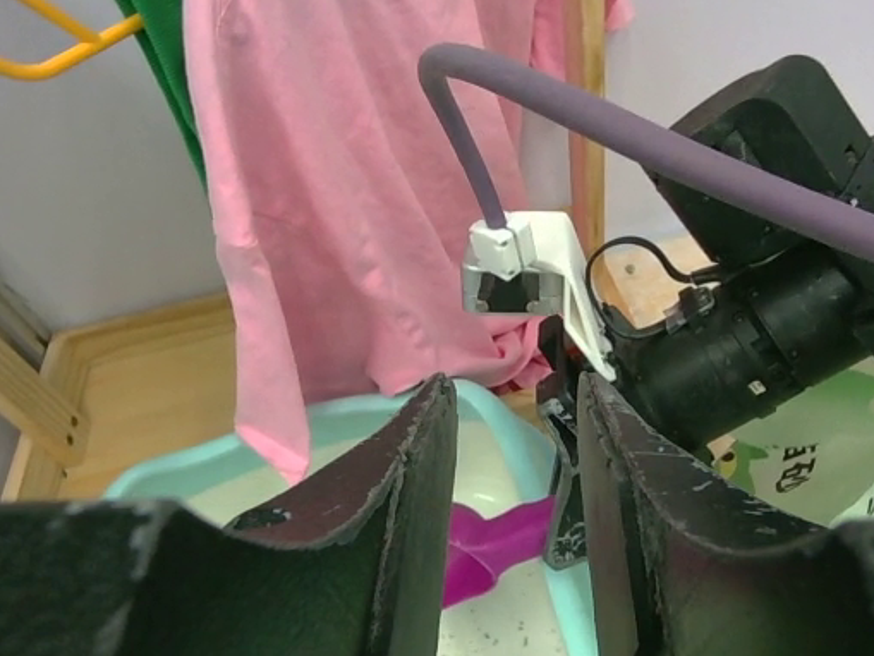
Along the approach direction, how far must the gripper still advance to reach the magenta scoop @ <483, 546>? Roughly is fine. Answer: 5 cm in the pointing direction.
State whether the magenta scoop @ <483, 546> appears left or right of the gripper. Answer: Hmm, left.
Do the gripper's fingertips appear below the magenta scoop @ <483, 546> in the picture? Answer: No.
